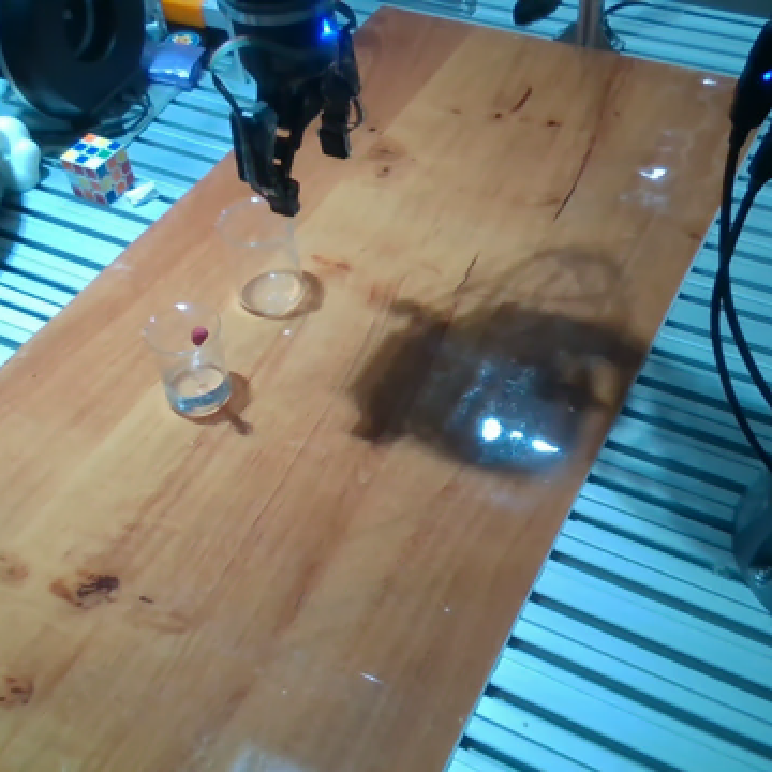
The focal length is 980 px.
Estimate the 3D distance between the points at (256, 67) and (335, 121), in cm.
12.2
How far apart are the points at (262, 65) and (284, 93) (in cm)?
2.8
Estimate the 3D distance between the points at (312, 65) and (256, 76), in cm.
4.3
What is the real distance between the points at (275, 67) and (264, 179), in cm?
8.3
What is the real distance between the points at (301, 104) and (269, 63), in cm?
4.6
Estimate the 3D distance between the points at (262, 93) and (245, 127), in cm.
3.2
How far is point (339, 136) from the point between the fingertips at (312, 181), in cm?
4.7
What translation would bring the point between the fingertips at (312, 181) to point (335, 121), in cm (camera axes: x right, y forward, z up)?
2.0, -0.2, 5.1
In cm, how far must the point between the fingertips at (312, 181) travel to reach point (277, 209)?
5.7
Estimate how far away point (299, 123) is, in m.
0.76
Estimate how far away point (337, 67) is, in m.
0.82
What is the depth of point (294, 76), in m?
0.72
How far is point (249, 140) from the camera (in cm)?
73.5
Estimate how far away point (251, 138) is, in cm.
73.2
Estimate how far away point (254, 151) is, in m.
0.74
